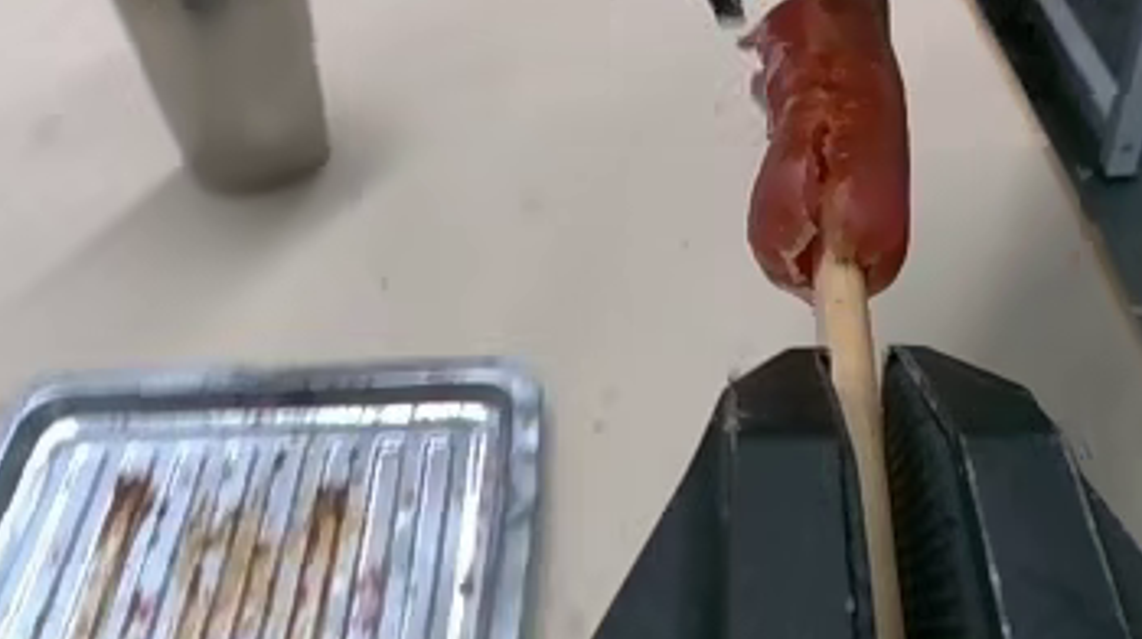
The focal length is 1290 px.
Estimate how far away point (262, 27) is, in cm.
39.1
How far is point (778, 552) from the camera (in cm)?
6.8
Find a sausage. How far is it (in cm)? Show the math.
Position in the image: (836, 174)
Edge pixels: (768, 115), (905, 115)
Apparent size = 905 - 768 = 137 px
Actual size: about 1.5 cm
Depth = focal length * actual size / apparent size = 1290 * 1.5 / 137 = 14.1 cm
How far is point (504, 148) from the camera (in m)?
0.44
